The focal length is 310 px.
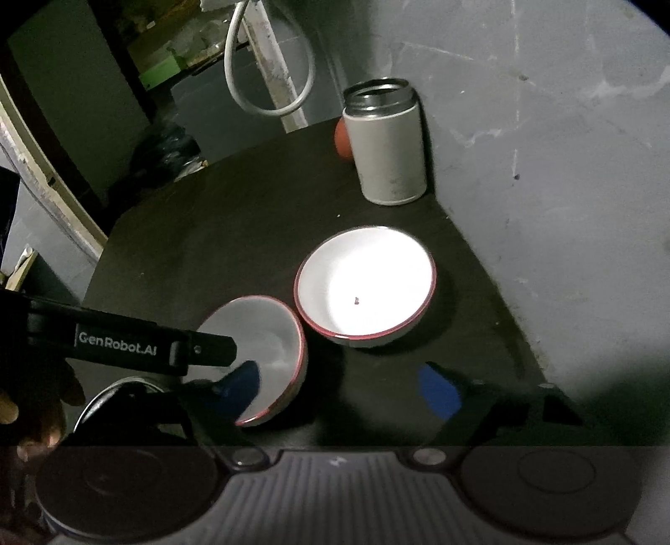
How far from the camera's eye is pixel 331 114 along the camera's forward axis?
0.653 meters

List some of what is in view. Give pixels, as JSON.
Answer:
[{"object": "steel plate", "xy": [113, 398]}]

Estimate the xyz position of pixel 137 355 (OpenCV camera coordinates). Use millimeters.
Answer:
(-81, 26, 102)

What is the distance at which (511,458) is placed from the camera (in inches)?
1.92

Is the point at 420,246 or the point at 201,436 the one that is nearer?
the point at 201,436

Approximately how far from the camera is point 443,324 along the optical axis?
7.63 inches

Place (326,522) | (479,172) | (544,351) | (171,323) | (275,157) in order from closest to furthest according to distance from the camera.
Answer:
(326,522) → (544,351) → (479,172) → (171,323) → (275,157)

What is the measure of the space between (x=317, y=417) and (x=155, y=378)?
0.155m

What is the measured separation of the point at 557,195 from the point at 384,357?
13.7 cm

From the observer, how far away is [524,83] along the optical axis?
9.6 centimetres

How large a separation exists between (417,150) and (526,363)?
18.6 centimetres

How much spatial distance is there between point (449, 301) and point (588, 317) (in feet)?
0.336

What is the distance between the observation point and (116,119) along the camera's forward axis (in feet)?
4.160

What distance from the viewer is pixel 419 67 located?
187 mm

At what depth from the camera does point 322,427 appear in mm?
173

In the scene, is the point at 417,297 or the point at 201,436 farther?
the point at 417,297

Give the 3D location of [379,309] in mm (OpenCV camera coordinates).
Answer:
(24, 13, 203)

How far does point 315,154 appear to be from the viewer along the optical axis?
1.238 feet
